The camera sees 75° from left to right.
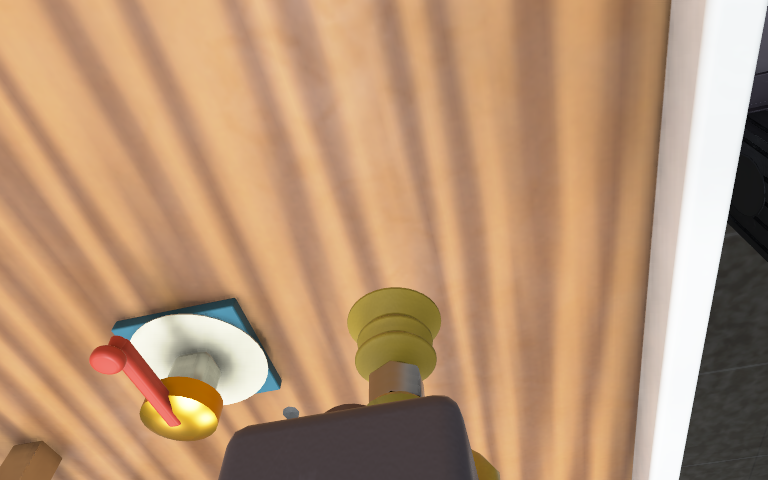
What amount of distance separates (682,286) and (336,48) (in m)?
0.287

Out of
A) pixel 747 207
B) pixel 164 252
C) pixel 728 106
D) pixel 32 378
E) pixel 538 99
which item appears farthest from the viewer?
pixel 747 207

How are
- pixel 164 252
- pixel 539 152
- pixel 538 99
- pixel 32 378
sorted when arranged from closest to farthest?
pixel 538 99, pixel 539 152, pixel 164 252, pixel 32 378

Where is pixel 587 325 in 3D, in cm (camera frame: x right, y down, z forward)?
(17.9, 7.5, 44.1)

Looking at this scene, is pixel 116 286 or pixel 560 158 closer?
pixel 560 158

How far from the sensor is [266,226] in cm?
37.5

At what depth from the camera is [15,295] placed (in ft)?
1.348

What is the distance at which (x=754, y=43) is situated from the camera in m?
0.259

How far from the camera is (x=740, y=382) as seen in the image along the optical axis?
174.8 centimetres

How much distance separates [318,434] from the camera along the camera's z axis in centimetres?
6.3

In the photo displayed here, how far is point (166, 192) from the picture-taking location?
0.357 meters

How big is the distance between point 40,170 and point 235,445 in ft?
1.187

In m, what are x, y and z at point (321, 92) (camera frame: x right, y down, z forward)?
(-0.039, -0.093, 0.316)

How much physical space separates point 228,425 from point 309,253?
9.64 inches

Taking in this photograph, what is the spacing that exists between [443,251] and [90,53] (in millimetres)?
268

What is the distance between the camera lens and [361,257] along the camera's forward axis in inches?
15.48

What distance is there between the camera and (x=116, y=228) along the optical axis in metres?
0.374

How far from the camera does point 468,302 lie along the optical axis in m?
0.423

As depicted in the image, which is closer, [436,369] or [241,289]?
[241,289]

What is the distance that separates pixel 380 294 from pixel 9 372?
0.498 meters

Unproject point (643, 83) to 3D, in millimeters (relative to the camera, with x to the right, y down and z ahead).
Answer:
(163, -98, 316)

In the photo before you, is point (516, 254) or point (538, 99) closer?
point (538, 99)

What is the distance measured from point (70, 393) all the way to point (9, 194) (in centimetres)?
22.5
